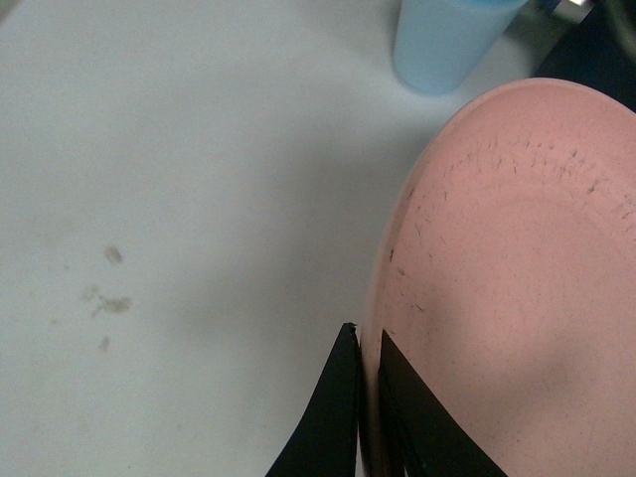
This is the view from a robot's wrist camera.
Operator: what depth is the plate at pixel (527, 279) at
Use centimetres.
Robot: 15.2 cm
Operator: Could you estimate how far pixel (240, 400) is from the camera? Use centimetres.
Robot: 21.7 cm
Operator: Seen from the camera, which is farther off, pixel (79, 160) or pixel (163, 434)?
Robot: pixel (79, 160)
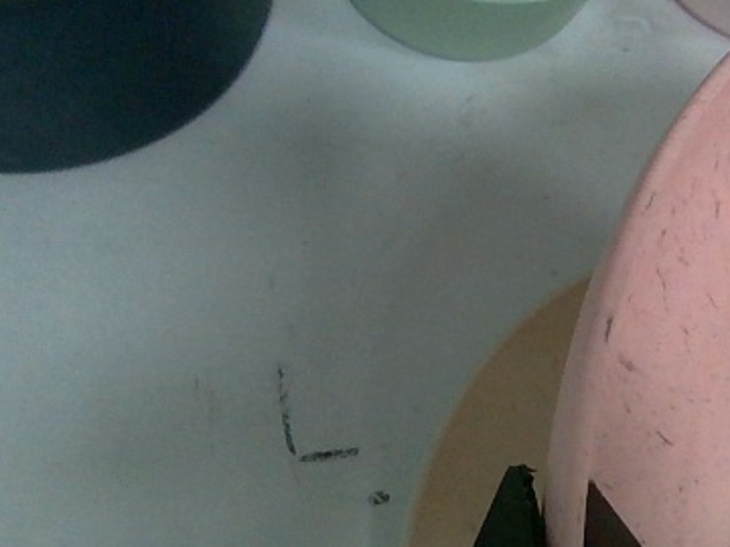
Operator: what depth is pixel (668, 327) at
Use centimetres.
Robot: 12.5 cm
Operator: Could you estimate how far pixel (459, 94) is from the camera? Use centimetres.
Robot: 29.4 cm
Operator: Seen from the camera, which is farther off, pixel (404, 82) or pixel (370, 537)?
Robot: pixel (404, 82)
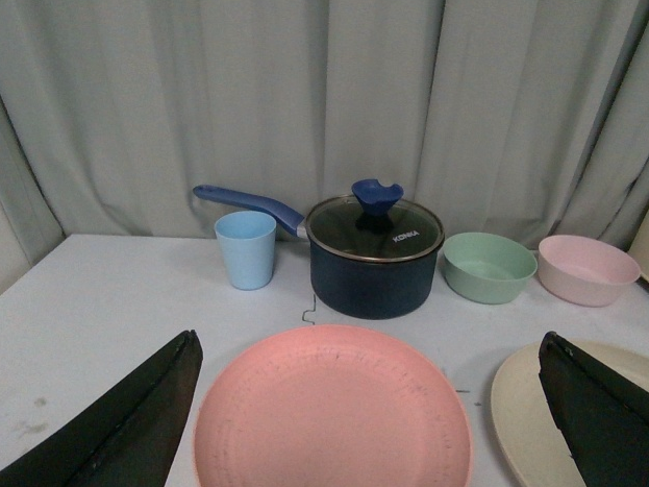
Operator: what depth is the pink plate at pixel (332, 412) at
Use centimetres.
Robot: 38.1 cm
Operator: Could you estimate how far pixel (302, 157) is from the camera? Use centimetres.
Robot: 55.4 cm
Operator: Seen from the camera, which is farther off, pixel (175, 354) or pixel (90, 94)?
Robot: pixel (90, 94)
